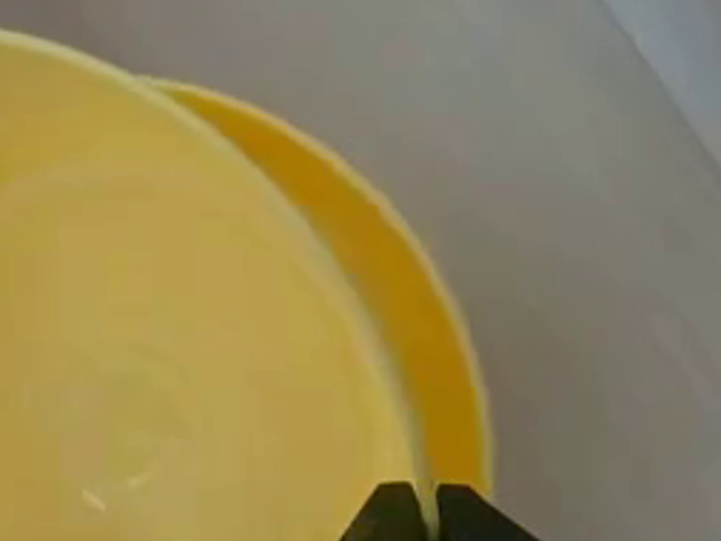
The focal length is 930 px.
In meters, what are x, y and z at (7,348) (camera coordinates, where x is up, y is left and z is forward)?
(-0.013, 0.057, 0.147)

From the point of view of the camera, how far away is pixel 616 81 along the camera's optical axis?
6.88 inches

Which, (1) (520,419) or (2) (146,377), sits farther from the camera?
(1) (520,419)

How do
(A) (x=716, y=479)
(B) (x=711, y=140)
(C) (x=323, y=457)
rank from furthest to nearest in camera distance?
(B) (x=711, y=140) → (A) (x=716, y=479) → (C) (x=323, y=457)

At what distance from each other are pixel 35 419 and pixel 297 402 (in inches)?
1.85

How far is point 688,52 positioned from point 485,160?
0.17 metres

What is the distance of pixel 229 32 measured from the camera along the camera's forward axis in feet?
0.62

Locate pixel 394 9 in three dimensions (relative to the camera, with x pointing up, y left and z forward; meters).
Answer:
(0.049, -0.006, 0.182)

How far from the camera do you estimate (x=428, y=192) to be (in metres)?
0.18

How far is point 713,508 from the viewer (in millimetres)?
173

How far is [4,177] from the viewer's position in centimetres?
13.6

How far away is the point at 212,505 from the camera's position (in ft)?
0.47

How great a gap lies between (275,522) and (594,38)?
0.345 feet

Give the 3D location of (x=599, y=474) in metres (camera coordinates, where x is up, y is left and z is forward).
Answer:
(-0.039, -0.046, 0.177)

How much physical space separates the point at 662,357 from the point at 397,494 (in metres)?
0.09

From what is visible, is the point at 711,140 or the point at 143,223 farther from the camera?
the point at 711,140

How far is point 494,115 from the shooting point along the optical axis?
0.18 meters

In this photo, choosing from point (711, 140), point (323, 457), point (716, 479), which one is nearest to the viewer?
point (323, 457)

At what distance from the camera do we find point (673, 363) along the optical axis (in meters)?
0.17

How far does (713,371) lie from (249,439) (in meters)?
0.09

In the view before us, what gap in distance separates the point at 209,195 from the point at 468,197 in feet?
0.21

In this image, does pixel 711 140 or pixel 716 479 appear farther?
pixel 711 140

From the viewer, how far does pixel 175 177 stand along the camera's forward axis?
0.13 meters
